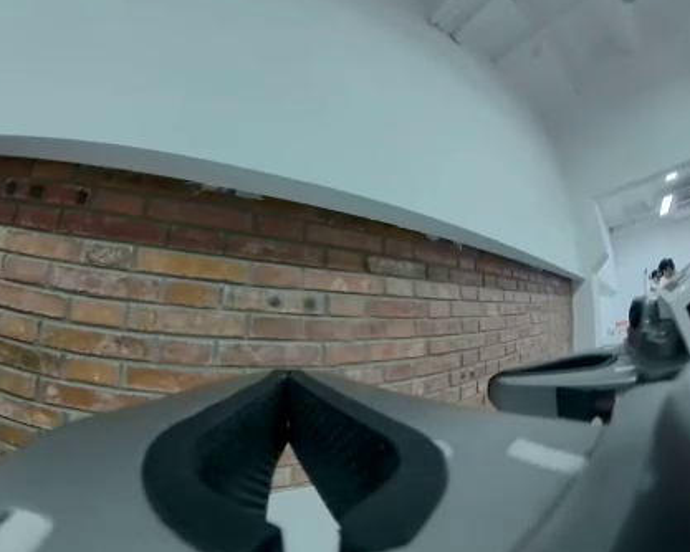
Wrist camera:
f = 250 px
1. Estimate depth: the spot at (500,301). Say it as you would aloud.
one hundred four centimetres
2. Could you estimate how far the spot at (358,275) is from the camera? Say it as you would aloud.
sixty-four centimetres
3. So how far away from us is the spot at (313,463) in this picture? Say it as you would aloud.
nine centimetres
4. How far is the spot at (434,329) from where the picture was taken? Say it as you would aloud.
seventy-seven centimetres
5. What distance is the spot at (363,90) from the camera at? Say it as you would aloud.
fifty-seven centimetres
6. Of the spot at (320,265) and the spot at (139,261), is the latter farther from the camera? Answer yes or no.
no
